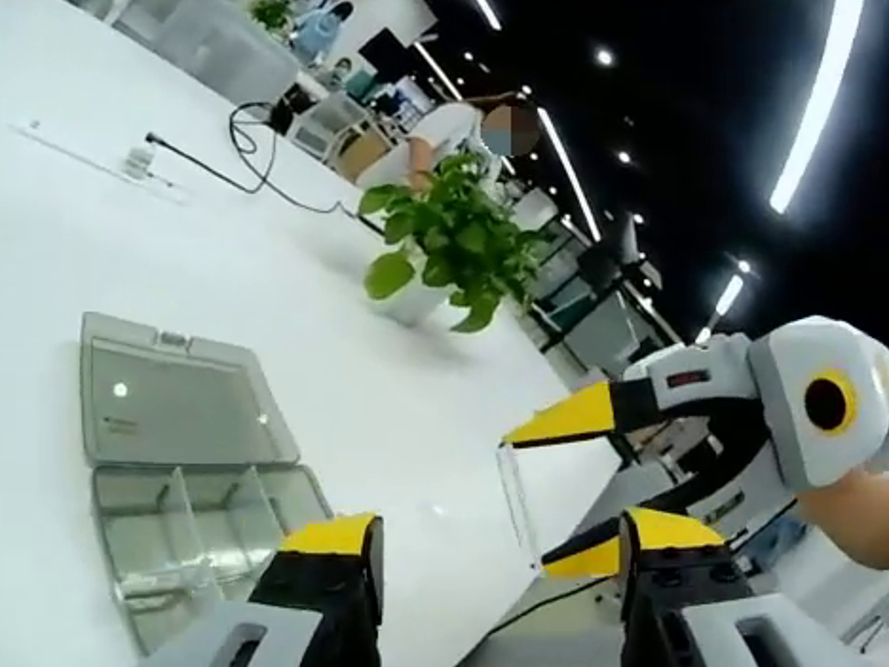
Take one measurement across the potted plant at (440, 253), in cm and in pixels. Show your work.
Physical size: about 27.2 cm
Opposite edges: (366, 283), (514, 224)
Apparent size = sqrt((514 - 366)^2 + (283 - 224)^2) = 159 px
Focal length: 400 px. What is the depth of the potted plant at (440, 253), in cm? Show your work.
Distance from the camera = focal length * physical size / apparent size = 400 * 27.2 / 159 = 68.4 cm
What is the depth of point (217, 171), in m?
0.490
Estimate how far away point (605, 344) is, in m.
5.817
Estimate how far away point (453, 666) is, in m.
0.255
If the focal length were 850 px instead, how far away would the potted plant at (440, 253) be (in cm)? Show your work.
Distance from the camera = focal length * physical size / apparent size = 850 * 27.2 / 159 = 145.4 cm
